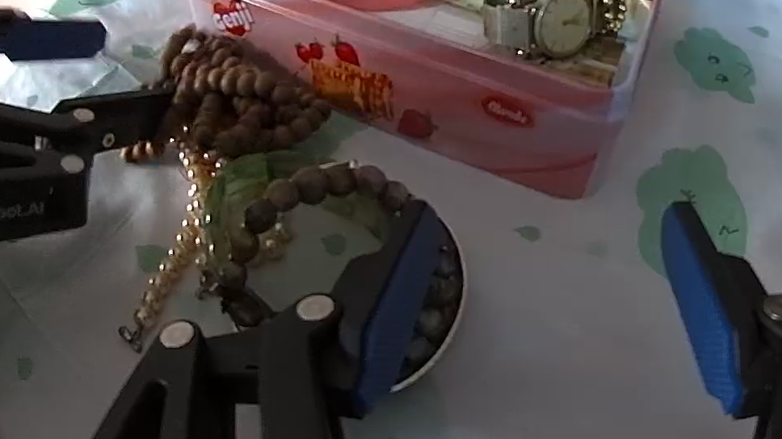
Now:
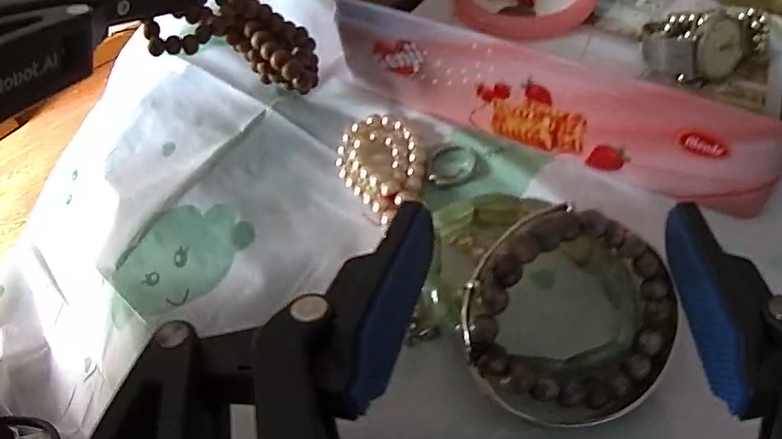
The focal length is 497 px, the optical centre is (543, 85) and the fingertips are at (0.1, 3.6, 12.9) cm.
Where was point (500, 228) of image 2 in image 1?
[283, 181]
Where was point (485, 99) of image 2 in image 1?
[303, 59]
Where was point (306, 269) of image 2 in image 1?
[126, 213]
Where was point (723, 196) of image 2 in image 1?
[538, 172]
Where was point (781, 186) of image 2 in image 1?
[603, 164]
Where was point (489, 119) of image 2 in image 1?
[310, 80]
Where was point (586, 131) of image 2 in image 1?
[393, 93]
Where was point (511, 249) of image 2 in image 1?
[268, 195]
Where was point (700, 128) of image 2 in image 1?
[504, 94]
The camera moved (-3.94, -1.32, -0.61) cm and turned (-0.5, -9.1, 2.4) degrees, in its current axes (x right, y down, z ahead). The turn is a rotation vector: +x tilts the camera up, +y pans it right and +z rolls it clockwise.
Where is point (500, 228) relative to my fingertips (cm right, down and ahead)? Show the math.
In image 1: (283, 181)
Lens distortion: too large to triangulate
Depth by eye ≈ 14.1 cm
Right of the camera ≈ -1.3 cm
Down from the camera ≈ 4.2 cm
From the fingertips = (right, down, depth) − fingertips = (-1.3, 4.2, 14.1) − (0.1, 3.6, 12.9) = (-1.4, 0.6, 1.2) cm
If I closed now, would that point be between the fingertips? maybe
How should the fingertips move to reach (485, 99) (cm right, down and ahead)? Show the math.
In image 1: (303, 59)
Lens distortion: too large to triangulate
Depth by eye ≈ 18.6 cm
Right of the camera = (x − centre x) × depth / focal length = (485 − 543) × 18.6 / 497 = -2.2 cm
Down from the camera = (y − centre y) × depth / focal length = (99 − 85) × 18.6 / 497 = 0.5 cm
From the fingertips = (right, down, depth) − fingertips = (-2.2, 0.5, 18.6) − (0.1, 3.6, 12.9) = (-2.3, -3.1, 5.7) cm
If I closed now, would that point be between the fingertips? no
